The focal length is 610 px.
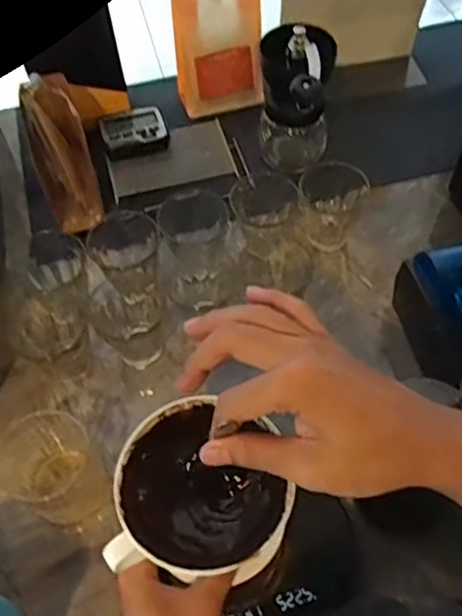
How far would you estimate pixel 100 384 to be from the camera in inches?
26.75

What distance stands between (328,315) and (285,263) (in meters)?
0.08

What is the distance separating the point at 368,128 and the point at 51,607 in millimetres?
795

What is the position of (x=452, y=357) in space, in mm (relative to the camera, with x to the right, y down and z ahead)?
(216, 49, 592)

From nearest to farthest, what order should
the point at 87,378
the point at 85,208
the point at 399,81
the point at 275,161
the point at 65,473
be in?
the point at 65,473
the point at 87,378
the point at 85,208
the point at 275,161
the point at 399,81

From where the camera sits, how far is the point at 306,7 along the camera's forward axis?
916 millimetres

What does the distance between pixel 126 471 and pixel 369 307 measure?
0.39m

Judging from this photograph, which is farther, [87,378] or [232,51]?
[232,51]

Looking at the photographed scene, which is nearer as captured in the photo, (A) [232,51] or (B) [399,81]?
(A) [232,51]

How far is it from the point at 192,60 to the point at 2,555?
637 millimetres

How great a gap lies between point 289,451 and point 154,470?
0.405ft

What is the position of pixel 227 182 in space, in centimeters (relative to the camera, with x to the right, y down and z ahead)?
(-0.4, -15.1, 75.2)

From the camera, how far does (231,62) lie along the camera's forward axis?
2.723 feet

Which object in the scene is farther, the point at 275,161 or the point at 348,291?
the point at 275,161

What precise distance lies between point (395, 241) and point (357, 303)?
102 mm

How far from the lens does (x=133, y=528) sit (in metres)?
0.38

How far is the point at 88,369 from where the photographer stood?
0.67 meters

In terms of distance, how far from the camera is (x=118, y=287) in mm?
687

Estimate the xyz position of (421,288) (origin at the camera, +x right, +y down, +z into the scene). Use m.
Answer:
(0.193, -0.020, 0.619)

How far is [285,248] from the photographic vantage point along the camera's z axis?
27.94 inches

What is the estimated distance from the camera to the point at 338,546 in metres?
0.54

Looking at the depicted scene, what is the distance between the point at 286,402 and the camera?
12.55 inches

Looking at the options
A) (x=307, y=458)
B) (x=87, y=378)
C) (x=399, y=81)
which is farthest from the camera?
(x=399, y=81)
